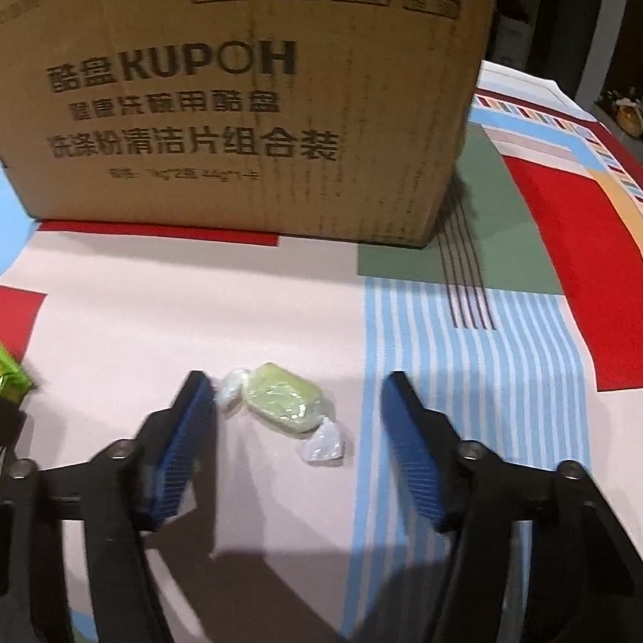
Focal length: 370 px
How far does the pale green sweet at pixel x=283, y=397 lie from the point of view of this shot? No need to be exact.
11 centimetres
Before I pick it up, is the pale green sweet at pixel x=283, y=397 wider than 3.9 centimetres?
no
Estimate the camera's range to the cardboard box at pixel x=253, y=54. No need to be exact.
10 centimetres
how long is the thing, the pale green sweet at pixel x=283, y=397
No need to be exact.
3 centimetres
